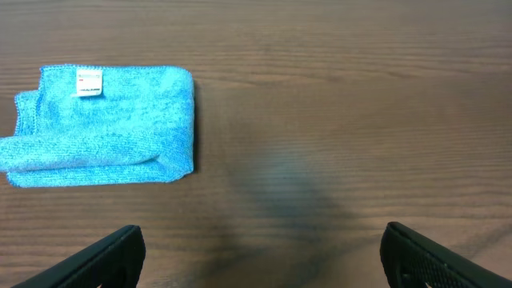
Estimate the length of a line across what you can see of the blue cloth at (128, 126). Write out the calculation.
Real size: about 16.1 cm
Edge pixels: (17, 126), (193, 126)
Size in pixels = 193 - 17 = 176 px
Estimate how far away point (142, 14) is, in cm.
39.7
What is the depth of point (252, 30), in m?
0.373
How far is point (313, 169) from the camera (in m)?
0.238
